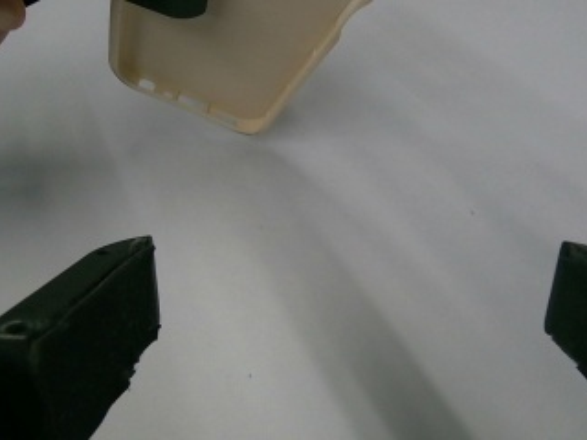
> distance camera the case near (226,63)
Roughly 18.1 cm
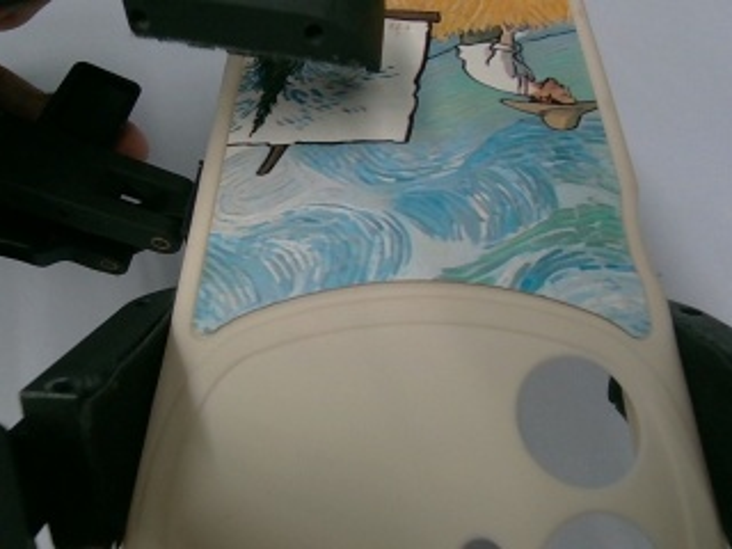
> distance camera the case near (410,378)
Roughly 6.5 cm
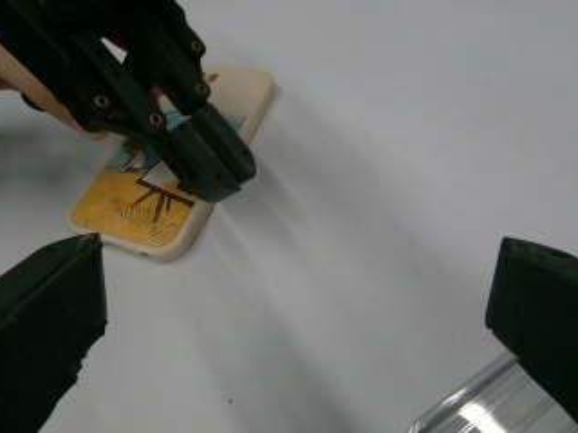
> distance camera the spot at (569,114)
Roughly 25.5 cm
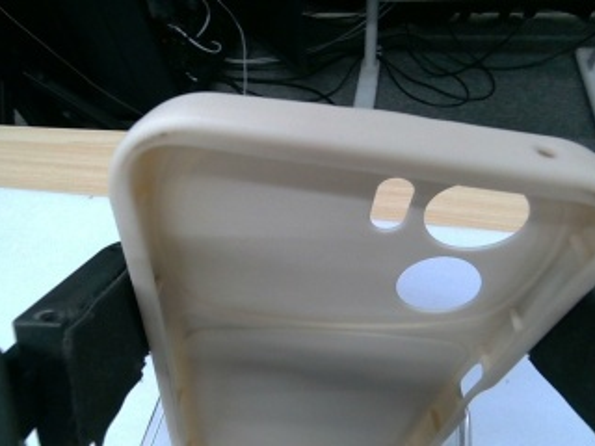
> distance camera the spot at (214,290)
Roughly 8.3 cm
